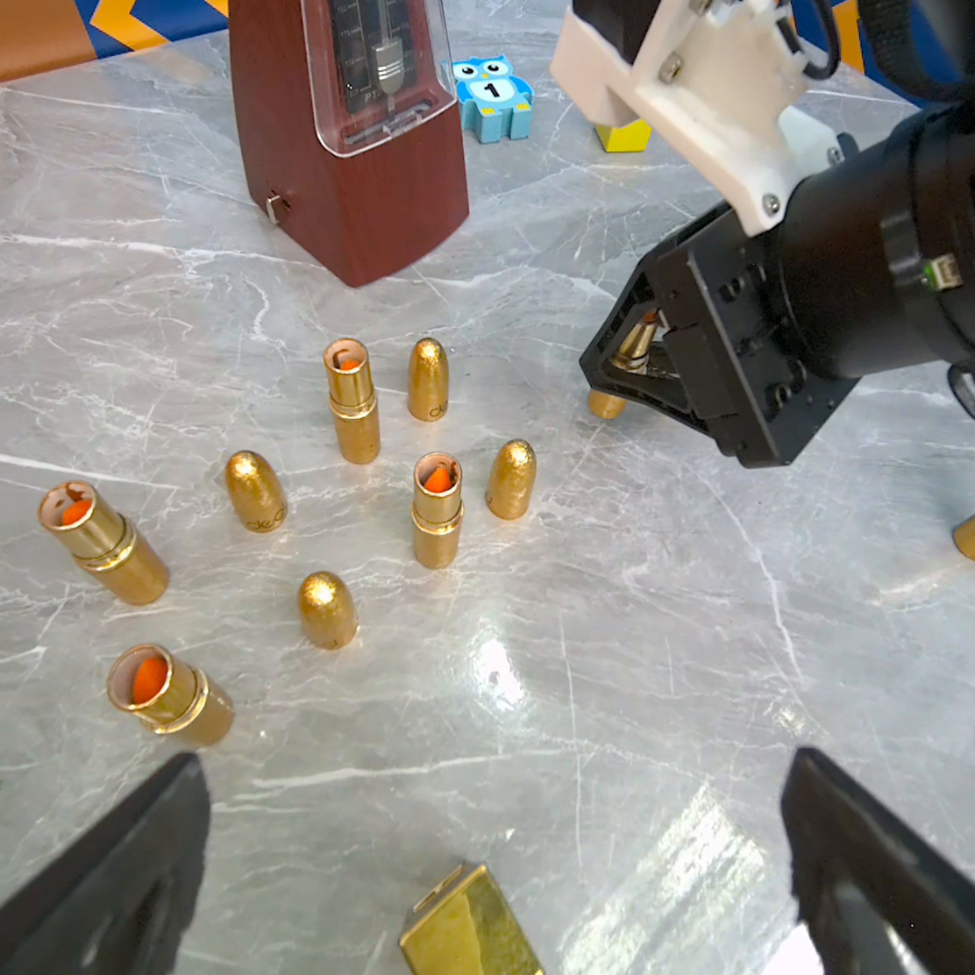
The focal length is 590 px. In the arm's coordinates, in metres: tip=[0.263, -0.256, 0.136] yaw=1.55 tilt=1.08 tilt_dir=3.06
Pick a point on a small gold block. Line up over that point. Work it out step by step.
Small gold block: at (471, 930)
Spot straight below the gripper: (456, 832)
Offset right in the picture ≈ 0.000 m
Offset up in the picture ≈ -0.021 m
Picture right, in the arm's axes = (cos(yaw), sin(yaw)) = (cos(1.55), sin(1.55)) = (0.021, 1.000)
Picture up, in the arm's axes = (-sin(yaw), cos(yaw)) = (-1.000, 0.021)
Move = offset right × picture right + offset up × picture up = 0.000 × (0.021, 1.000) + (-0.021) × (-1.000, 0.021) = (0.021, 0.000) m
New position = tip + move = (0.263, -0.256) + (0.021, 0.000) = (0.284, -0.256) m
Length of the move = √(0.021² + 0.000²) = 0.021 m
Lined up to begin with (within 0.02 m)? 0.021 ≥ 0.02, so no
